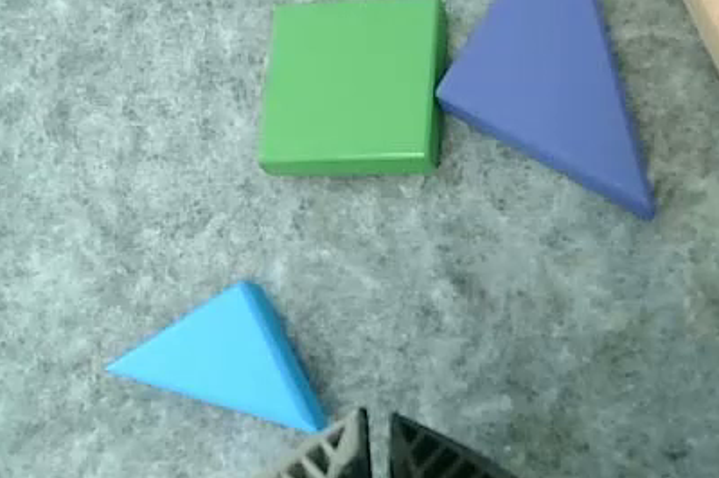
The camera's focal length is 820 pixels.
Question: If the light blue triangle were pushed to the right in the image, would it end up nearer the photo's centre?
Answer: yes

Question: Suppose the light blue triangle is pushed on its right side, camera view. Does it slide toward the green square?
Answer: no

